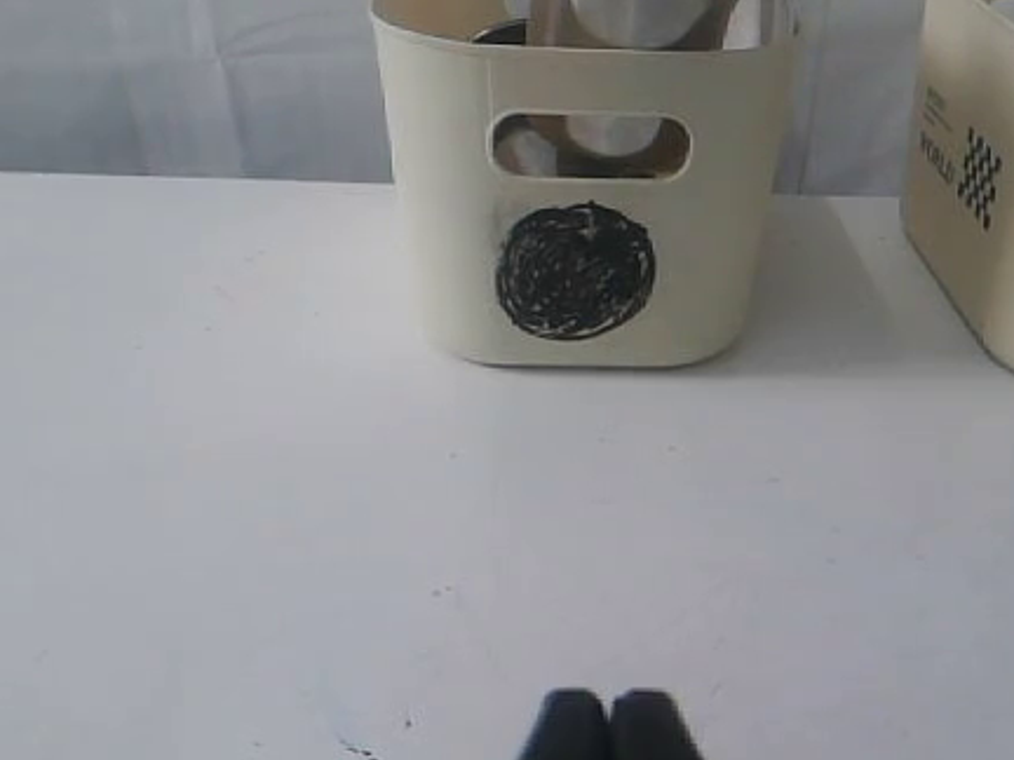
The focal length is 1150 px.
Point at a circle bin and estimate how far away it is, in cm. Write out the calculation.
Pixel: (552, 266)
Edge pixels: (391, 158), (776, 166)
Apparent size = √((776 - 391)² + (166 - 158)²) = 385 px
Real size ≈ 15.7 cm
Depth = focal length · real size / apparent size = 1150 · 15.7 / 385 = 46.9 cm
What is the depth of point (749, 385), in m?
0.513
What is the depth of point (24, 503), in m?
0.423
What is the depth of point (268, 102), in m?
0.744
